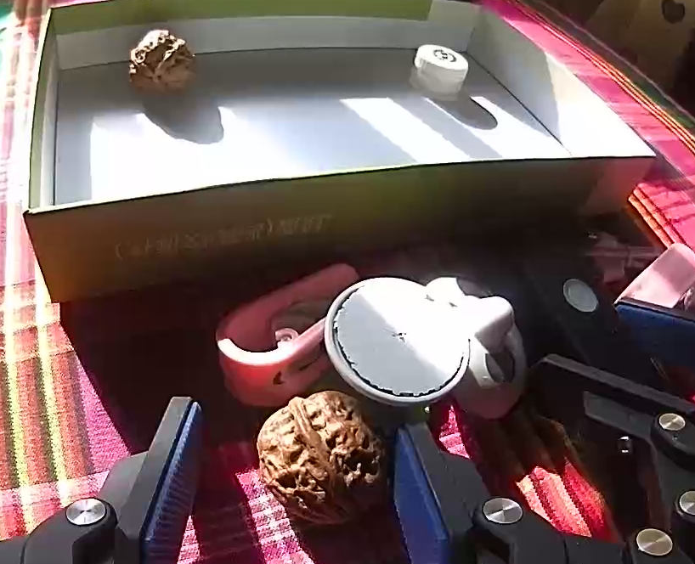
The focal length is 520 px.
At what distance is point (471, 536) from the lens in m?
0.08

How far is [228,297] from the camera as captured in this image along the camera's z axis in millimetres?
150

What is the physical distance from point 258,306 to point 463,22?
0.24m

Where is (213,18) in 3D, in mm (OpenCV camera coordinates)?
(-62, -128, 224)

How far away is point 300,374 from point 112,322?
0.187 ft

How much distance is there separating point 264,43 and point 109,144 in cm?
10.7

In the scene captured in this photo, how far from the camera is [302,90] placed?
0.23m

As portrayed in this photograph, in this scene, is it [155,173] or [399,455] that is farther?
[155,173]

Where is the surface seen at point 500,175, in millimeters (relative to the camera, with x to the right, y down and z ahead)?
(51, -35, 166)

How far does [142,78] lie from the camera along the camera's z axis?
19.2 cm

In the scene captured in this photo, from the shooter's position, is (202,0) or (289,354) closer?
(289,354)

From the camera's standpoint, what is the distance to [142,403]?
0.406 ft

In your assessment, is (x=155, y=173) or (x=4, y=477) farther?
(x=155, y=173)

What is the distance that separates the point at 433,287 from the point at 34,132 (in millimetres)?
125

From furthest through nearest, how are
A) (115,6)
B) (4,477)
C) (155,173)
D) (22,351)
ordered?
(115,6)
(155,173)
(22,351)
(4,477)

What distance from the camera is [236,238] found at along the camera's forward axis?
0.14m

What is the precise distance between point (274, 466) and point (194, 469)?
17 millimetres

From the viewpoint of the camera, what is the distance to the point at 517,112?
262 mm

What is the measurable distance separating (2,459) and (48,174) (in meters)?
0.09

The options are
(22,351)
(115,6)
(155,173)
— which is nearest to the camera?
(22,351)

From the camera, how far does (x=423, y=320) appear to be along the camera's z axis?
0.12 metres

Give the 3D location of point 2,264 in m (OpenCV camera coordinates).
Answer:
(-0.107, -0.005, 0.138)

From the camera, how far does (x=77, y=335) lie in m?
0.13
